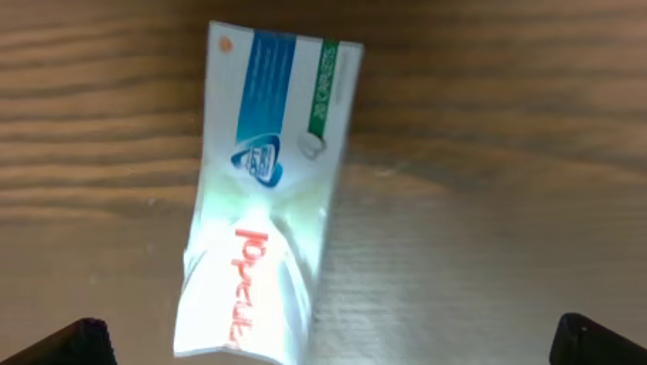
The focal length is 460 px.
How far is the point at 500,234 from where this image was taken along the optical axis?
0.592ft

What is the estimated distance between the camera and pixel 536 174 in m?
0.18

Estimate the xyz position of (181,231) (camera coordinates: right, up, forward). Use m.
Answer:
(-0.059, -0.020, 0.192)

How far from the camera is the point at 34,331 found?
0.671ft

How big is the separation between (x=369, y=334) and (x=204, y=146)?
0.333 feet

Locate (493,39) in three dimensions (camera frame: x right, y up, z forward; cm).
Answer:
(6.3, 5.3, 17.1)

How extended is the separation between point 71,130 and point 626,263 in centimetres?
22.8

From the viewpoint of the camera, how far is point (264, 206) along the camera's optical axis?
0.15 m

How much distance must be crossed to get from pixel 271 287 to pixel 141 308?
73 mm

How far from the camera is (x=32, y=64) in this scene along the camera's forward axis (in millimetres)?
189

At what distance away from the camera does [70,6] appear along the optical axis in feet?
0.60

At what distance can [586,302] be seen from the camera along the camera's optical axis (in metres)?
0.18

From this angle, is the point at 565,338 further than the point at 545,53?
No

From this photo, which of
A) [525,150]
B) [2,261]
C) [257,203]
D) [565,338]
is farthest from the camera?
[2,261]

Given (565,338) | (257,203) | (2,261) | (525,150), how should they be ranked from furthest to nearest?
(2,261) → (525,150) → (257,203) → (565,338)

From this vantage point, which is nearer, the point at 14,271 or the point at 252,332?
the point at 252,332

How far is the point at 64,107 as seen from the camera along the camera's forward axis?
0.19 m

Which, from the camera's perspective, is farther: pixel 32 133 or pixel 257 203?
pixel 32 133

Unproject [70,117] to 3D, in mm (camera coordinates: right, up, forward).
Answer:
(-105, 27, 190)

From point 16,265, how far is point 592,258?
0.24 metres

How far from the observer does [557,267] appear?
0.591ft

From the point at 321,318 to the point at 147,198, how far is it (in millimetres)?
87

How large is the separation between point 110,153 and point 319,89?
9.8cm
